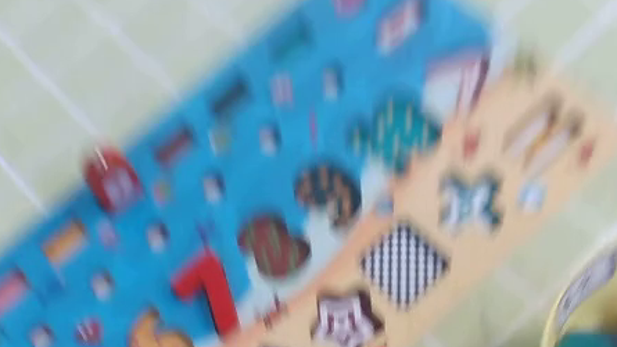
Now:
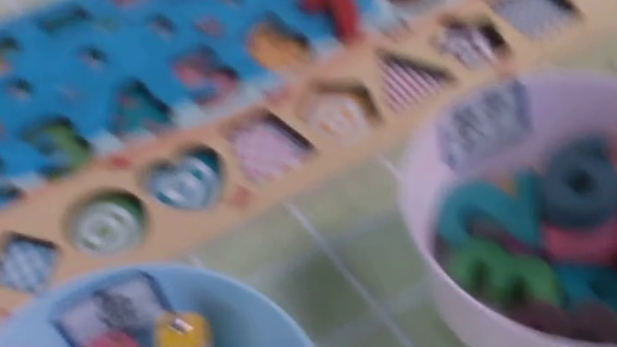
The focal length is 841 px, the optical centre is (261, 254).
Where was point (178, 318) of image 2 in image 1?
out of view
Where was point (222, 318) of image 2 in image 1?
out of view
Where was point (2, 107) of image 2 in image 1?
out of view
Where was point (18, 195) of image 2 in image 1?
out of view
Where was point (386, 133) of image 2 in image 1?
out of view
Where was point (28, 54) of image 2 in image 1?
out of view
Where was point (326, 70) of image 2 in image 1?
out of view
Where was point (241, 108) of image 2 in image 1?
out of view
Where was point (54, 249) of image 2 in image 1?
out of view
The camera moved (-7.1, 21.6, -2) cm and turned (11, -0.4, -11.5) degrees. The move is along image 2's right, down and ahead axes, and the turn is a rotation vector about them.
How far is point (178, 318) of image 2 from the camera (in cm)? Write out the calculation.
Match in image 1: out of view, so can't triangulate
Depth by eye ≈ 26.3 cm
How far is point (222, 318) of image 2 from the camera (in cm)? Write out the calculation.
Match in image 1: out of view, so can't triangulate
Depth by eye ≈ 28.3 cm
